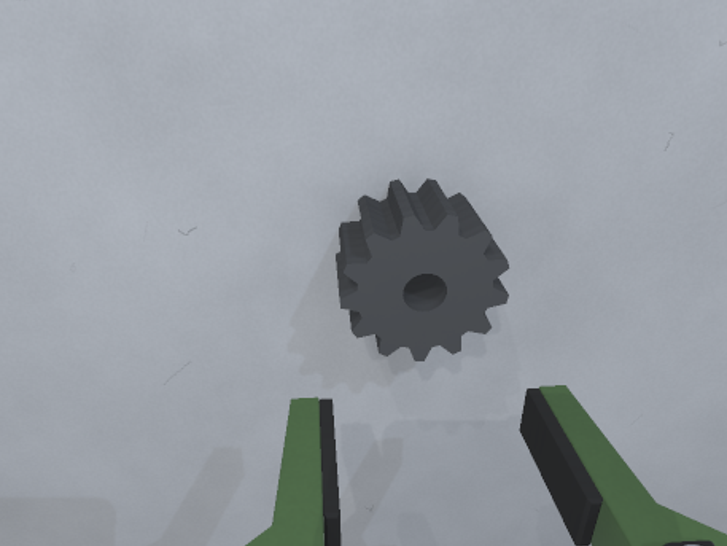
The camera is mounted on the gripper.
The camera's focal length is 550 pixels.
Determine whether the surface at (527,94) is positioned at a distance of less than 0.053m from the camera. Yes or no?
no
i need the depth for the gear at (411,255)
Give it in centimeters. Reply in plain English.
The camera is separated from the gear at (411,255) by 10.5cm.
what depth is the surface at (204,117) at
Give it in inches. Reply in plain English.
The distance between the lens and the surface at (204,117) is 4.3in.
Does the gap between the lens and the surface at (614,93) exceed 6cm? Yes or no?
yes
